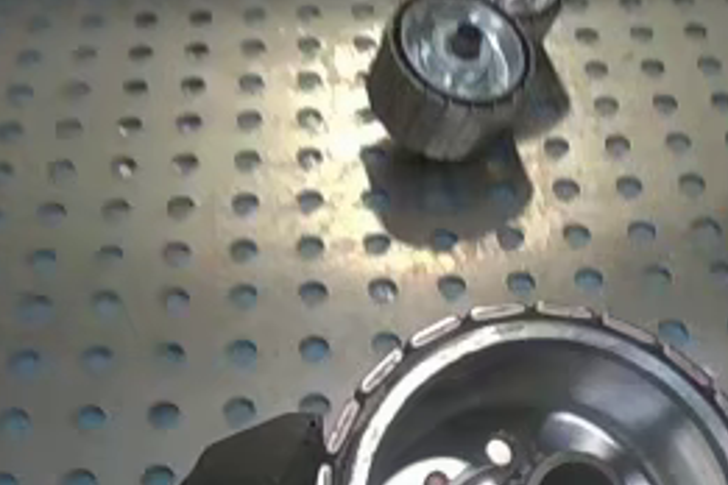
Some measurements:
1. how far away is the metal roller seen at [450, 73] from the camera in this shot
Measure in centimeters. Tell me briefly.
The metal roller seen at [450, 73] appears at a camera distance of 24.2 centimeters.
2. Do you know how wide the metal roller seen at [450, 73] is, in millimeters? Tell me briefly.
The real-world width of the metal roller seen at [450, 73] is close to 33 millimeters.
